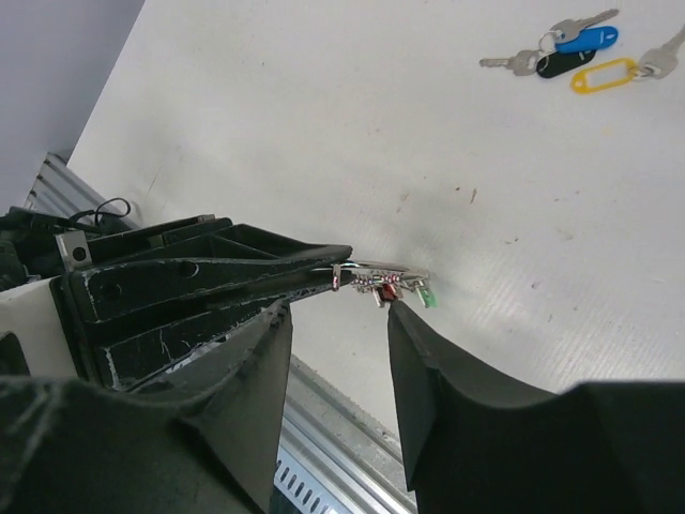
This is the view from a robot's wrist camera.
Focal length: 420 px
Where along the depth axis is point (74, 24), counting from the camera?
[a] 64.7 cm [b] 118.5 cm [c] 35.3 cm
a
Do you think the dark-headed key at (557, 64) or point (200, 235) is closer to the camera?
[a] point (200, 235) [b] the dark-headed key at (557, 64)
a
closer to camera: point (557, 155) or point (92, 334)?
[a] point (557, 155) [b] point (92, 334)
b
Based on this photo, what's the distance between the yellow tag at (605, 77) and the dark-headed key at (557, 64)?
[a] 4.2 cm [b] 2.5 cm [c] 1.5 cm [d] 7.0 cm
a
Can you tell how far the yellow tag at (605, 77) is from the camera?
[a] 74.3 cm [b] 16.9 cm [c] 35.4 cm
c
Checking: how far is point (157, 29) from my camera right now?
[a] 62.6 cm [b] 220.6 cm [c] 95.2 cm [d] 144.9 cm
a
depth of point (615, 28)
[a] 57.2 cm [b] 21.9 cm [c] 35.4 cm
c
